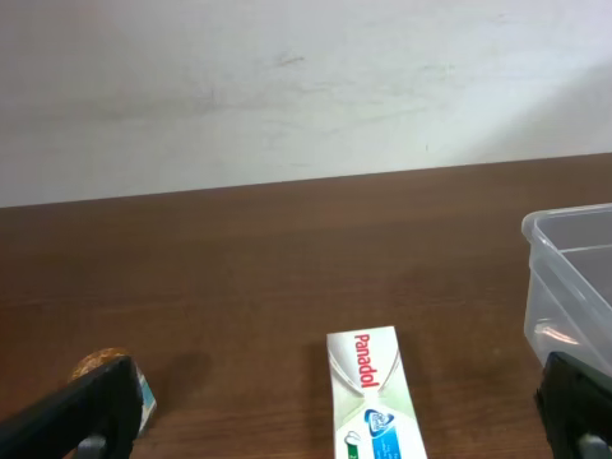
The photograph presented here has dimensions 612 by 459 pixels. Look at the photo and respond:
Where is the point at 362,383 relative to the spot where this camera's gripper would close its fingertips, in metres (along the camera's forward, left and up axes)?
(0.165, -0.028, -0.063)

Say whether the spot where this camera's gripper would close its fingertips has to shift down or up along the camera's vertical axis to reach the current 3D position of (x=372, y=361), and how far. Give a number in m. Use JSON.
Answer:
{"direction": "down", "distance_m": 0.054}

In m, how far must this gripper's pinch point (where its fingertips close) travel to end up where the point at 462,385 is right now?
0.224

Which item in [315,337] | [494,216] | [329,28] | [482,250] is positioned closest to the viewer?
[315,337]

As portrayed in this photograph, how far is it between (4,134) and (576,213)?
0.715 metres

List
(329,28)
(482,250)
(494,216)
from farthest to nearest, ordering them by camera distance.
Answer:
(329,28)
(494,216)
(482,250)

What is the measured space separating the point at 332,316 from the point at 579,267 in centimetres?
20.0

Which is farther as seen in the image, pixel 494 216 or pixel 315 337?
pixel 494 216

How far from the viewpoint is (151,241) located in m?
0.518

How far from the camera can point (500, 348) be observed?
0.302 metres

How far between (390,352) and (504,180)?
37.7 cm

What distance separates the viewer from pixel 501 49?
0.527 metres

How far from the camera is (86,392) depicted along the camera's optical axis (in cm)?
8.0

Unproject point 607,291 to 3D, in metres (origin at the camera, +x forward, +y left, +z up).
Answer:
(0.303, -0.237, -0.049)

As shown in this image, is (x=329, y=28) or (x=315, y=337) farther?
(x=329, y=28)

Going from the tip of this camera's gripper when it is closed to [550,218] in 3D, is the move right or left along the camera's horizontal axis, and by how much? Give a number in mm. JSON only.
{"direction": "right", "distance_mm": 161}

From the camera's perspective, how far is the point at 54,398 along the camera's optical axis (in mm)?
77

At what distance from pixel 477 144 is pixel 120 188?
0.538 metres

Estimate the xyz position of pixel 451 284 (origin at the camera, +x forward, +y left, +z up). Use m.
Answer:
(0.374, -0.136, -0.052)

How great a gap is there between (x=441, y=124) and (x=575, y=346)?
0.415m

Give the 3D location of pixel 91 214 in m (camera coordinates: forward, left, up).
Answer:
(0.607, 0.299, 0.021)

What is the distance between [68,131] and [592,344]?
66.4 cm

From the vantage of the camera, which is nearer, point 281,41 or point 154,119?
point 281,41

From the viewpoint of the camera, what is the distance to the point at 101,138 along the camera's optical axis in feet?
2.015

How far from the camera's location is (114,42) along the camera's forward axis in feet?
1.814

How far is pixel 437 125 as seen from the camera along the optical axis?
0.580 m

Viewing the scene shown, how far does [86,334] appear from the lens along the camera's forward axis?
1.262 ft
